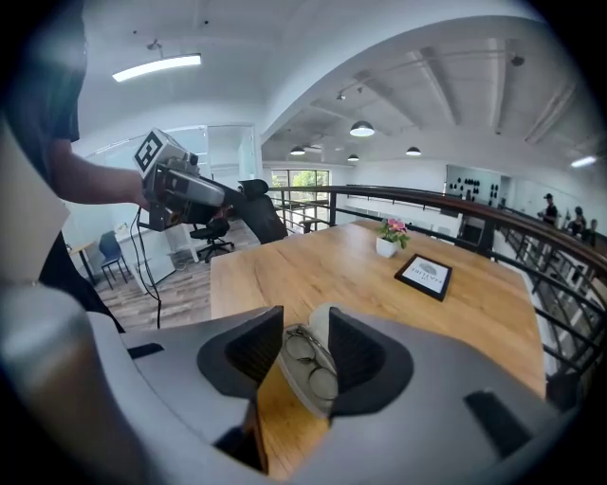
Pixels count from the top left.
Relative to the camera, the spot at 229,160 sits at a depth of 3.2 m.
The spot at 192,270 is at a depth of 1.8 m.
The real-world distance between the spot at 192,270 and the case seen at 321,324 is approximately 2.3 m.
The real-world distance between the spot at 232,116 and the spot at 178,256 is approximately 2.9 m.
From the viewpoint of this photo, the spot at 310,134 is 5.0 m away.
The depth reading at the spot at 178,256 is 2.2 m.
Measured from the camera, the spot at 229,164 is 3.2 m away.
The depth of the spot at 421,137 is 3.5 m.
